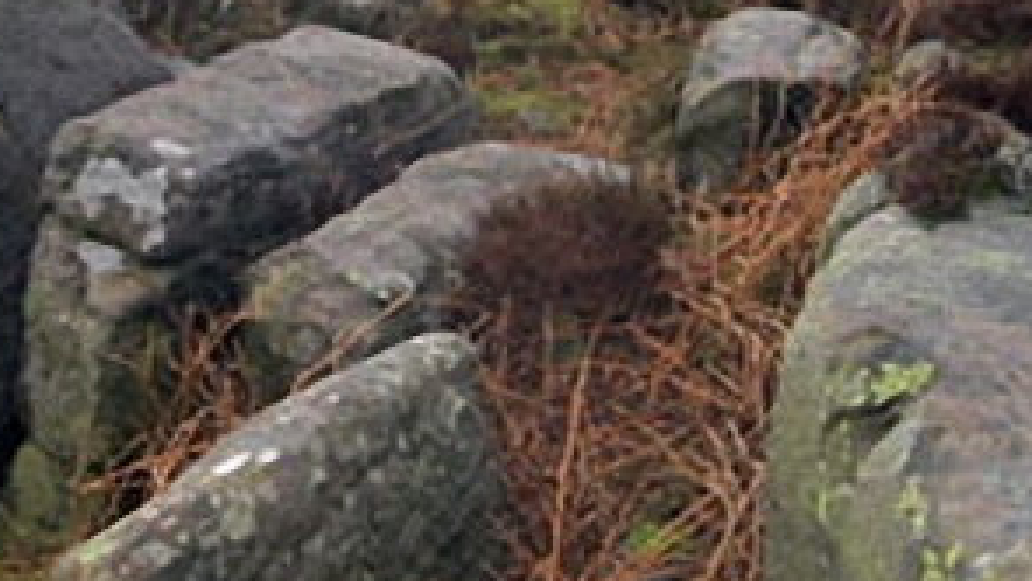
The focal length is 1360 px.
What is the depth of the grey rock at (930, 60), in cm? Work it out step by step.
Edge pixels: (895, 77), (960, 48)
Real size ≈ 35.1 cm
Size in the image = √((960 - 895)² + (77 - 48)²) = 71 px
Distance from the camera = focal length · real size / size in the image = 1360 · 35.1 / 71 = 672.3 cm
